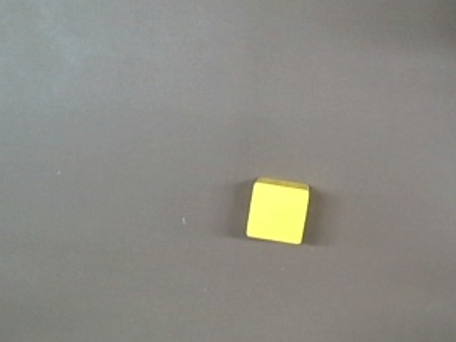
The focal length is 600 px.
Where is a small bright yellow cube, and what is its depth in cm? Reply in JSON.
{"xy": [278, 206], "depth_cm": 52.8}
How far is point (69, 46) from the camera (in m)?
0.571
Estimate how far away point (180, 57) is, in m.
0.569
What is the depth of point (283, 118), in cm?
57.1
